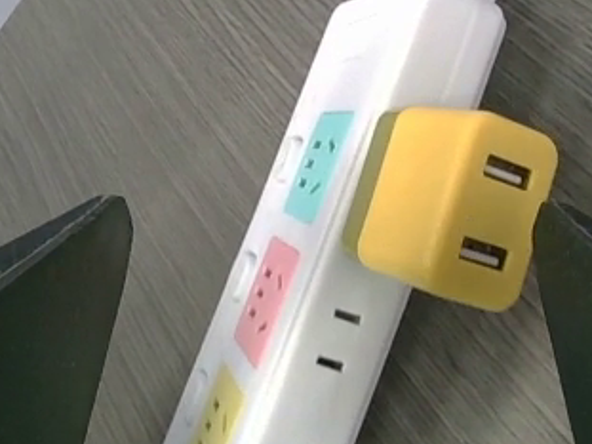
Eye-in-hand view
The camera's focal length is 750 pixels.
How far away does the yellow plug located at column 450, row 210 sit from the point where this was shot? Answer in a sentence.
The yellow plug located at column 450, row 210 is at a depth of 6.2 inches.

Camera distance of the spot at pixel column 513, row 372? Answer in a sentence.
Looking through the camera, the spot at pixel column 513, row 372 is about 9.0 inches away.

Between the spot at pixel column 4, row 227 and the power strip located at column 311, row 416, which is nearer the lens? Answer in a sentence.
Between the power strip located at column 311, row 416 and the spot at pixel column 4, row 227, the lens is nearest to the power strip located at column 311, row 416.

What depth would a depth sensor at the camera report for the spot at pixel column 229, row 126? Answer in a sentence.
The spot at pixel column 229, row 126 appears at a camera distance of 12.5 inches.

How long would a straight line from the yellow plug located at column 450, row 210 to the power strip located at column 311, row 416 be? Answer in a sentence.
The straight-line distance between the yellow plug located at column 450, row 210 and the power strip located at column 311, row 416 is 3.0 inches.

